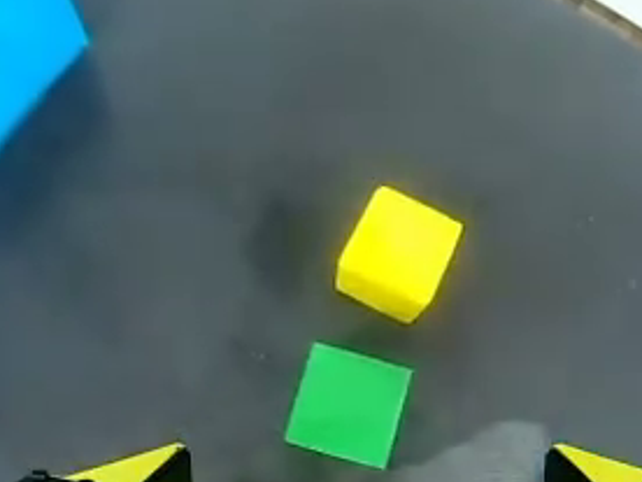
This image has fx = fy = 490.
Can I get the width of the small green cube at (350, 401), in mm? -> I'd put it at 29 mm.
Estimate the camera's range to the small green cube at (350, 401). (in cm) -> Its depth is about 13 cm.
